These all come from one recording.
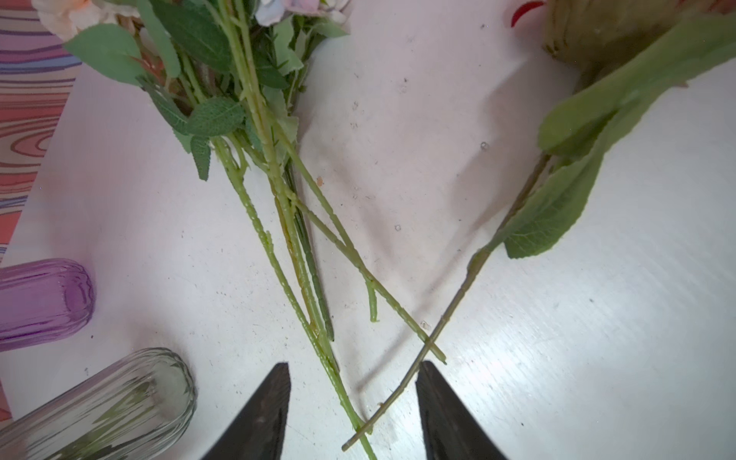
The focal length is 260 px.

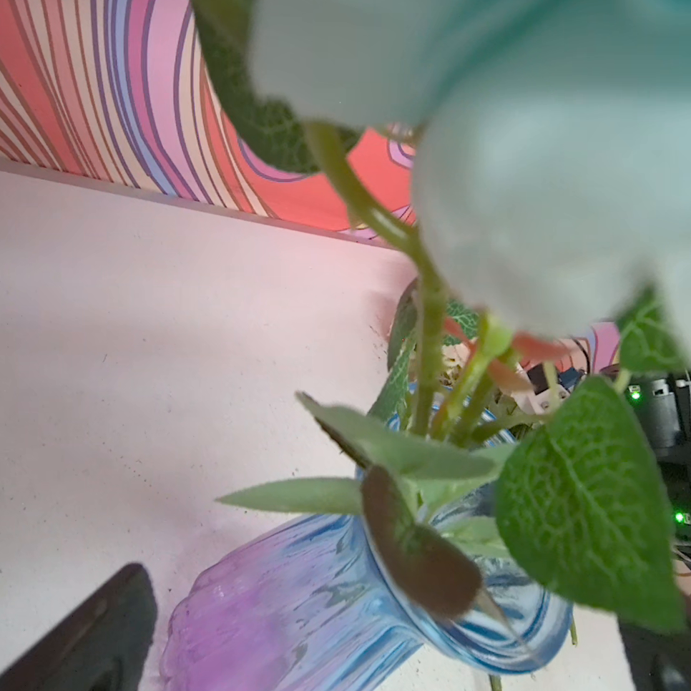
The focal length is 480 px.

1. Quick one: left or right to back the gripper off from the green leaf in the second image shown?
left
